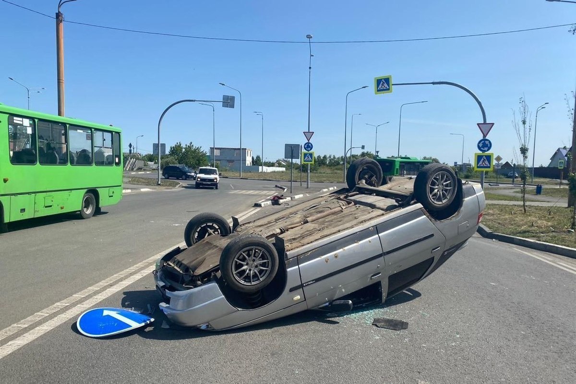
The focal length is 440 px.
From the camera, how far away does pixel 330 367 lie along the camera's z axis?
378 cm

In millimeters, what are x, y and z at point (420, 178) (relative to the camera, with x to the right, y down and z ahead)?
(1633, -169, 5391)

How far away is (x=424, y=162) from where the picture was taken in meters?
27.4

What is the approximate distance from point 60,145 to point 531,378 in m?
12.9

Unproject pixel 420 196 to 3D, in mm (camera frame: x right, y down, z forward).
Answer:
(1631, 56, 5363)

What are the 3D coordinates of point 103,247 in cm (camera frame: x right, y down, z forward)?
(-386, 116, 915)

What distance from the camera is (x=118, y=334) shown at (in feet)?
14.4

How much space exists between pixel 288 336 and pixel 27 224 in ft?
36.2

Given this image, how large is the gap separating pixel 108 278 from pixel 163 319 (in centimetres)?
220

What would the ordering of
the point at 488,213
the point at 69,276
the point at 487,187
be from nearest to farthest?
the point at 69,276 < the point at 488,213 < the point at 487,187

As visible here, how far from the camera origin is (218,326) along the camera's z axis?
436cm

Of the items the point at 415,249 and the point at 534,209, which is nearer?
the point at 415,249

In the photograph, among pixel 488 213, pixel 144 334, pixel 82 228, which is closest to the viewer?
pixel 144 334

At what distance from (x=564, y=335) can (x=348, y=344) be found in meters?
2.38

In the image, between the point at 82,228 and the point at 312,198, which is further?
the point at 82,228

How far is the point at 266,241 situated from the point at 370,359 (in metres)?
1.50

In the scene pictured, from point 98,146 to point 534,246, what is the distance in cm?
1338

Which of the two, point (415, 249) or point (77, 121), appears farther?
point (77, 121)

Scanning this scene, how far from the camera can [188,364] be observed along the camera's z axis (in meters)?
3.79

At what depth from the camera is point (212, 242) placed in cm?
550

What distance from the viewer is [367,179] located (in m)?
7.27

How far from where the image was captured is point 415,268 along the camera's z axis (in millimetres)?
5312

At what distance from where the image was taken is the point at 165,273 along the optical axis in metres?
5.15
